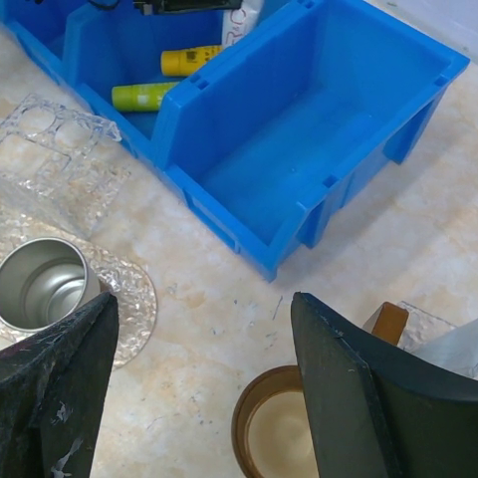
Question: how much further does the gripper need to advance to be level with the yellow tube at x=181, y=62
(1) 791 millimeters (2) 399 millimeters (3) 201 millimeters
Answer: 2

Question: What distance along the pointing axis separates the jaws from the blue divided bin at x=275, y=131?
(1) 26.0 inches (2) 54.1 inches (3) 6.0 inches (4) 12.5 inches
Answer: 4

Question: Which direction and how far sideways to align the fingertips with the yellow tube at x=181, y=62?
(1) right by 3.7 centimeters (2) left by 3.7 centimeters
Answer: 2

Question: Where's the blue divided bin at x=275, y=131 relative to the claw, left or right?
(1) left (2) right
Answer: 2

